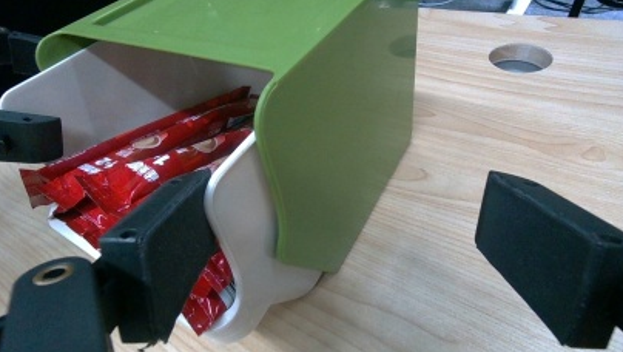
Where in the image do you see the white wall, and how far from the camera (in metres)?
[249,221], 0.097 metres

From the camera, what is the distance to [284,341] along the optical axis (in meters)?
0.171

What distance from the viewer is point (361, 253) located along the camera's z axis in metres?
0.196

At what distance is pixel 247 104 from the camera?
8.70 inches

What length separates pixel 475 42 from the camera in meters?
0.328

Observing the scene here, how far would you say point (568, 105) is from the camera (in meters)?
0.248

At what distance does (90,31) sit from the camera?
0.152m

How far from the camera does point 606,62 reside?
27.3 cm

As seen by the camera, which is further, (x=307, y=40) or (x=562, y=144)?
(x=562, y=144)

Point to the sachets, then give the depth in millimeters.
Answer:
(139,167), 177 millimeters

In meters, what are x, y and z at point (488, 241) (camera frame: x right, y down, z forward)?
(0.049, 0.018, 0.093)

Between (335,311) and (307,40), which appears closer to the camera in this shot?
(307,40)

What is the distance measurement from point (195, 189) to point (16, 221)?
285 millimetres

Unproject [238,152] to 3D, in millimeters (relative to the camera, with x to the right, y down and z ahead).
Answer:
(-19, -6, 88)

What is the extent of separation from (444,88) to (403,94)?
109 millimetres

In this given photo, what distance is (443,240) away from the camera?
0.634 ft

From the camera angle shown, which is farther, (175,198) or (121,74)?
(121,74)

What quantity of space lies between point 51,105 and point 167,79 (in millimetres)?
61

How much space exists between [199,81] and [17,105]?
0.308 feet
